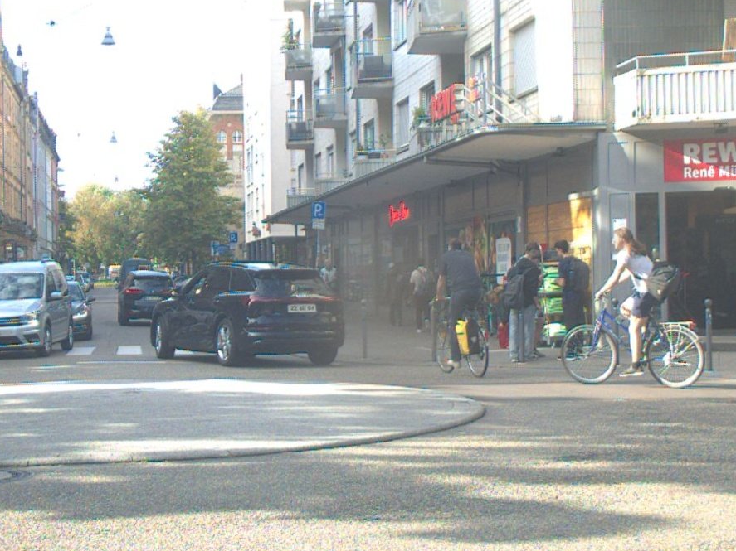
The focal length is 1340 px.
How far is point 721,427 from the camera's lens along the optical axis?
1201 cm

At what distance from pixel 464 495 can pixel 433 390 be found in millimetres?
6329

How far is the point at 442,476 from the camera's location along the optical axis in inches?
366

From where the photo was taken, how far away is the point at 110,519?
25.8 ft

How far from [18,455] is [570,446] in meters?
4.33

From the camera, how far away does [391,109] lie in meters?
40.1

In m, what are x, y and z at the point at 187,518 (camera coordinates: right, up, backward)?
(-1.06, -1.37, -7.86)

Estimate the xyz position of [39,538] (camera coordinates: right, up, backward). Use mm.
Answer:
(-1815, -1394, -7293)

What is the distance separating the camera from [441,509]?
27.1 ft

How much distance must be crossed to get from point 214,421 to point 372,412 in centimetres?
171

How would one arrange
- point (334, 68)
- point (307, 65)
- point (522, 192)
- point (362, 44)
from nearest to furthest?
point (522, 192) < point (362, 44) < point (334, 68) < point (307, 65)

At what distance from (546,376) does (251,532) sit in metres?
10.9

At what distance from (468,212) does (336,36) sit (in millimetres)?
15750

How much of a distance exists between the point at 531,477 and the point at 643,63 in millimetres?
15173

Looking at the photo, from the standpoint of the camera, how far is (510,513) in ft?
26.5

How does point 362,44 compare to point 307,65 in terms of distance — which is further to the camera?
point 307,65

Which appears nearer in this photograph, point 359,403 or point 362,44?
point 359,403

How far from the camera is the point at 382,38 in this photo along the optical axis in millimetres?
40121

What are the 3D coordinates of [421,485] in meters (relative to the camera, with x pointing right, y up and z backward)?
(0.35, -1.34, -9.06)

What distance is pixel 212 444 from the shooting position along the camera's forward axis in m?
10.7

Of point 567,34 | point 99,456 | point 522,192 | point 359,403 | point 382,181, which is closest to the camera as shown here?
point 99,456

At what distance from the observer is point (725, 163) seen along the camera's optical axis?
22.6 m

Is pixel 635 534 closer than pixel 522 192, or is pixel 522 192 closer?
pixel 635 534
